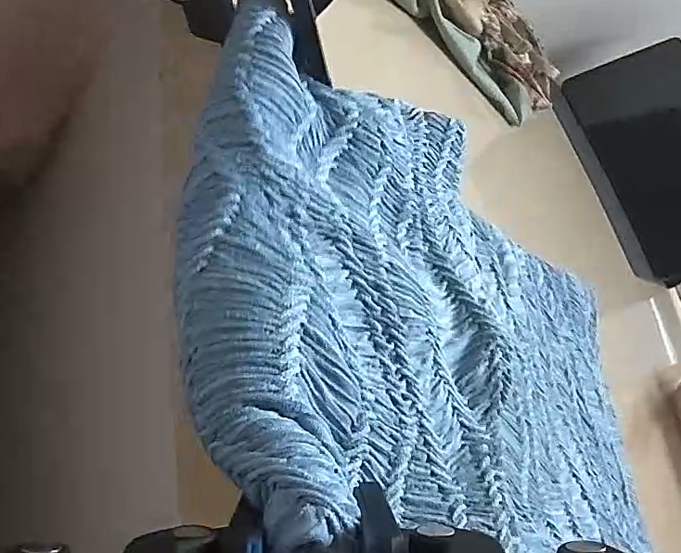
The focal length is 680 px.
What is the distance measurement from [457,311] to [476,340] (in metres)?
0.01

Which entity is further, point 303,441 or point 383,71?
point 383,71

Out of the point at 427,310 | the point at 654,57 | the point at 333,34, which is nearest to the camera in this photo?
the point at 427,310

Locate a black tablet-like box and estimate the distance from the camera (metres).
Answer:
[668,155], 0.786 metres

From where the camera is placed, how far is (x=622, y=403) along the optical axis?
17.48 inches

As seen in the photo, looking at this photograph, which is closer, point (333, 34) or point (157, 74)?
point (157, 74)

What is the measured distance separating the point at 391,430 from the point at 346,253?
0.05 m

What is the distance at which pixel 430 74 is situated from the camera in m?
0.44

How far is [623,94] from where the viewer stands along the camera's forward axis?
32.35 inches

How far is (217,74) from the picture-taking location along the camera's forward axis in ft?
0.66

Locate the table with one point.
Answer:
[139, 248]

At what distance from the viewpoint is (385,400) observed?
0.17m

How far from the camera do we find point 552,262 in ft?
1.48

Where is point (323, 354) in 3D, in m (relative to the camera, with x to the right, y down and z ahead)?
(-0.004, 0.018, 0.155)

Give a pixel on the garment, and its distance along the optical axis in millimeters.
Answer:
(371, 303), 182 millimeters

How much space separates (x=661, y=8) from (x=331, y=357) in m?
0.88

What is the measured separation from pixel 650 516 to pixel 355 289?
335mm

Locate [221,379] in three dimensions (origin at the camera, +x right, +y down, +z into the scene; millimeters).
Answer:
(-24, 21, 137)

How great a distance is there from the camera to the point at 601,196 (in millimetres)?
725

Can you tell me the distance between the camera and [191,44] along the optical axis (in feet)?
0.87
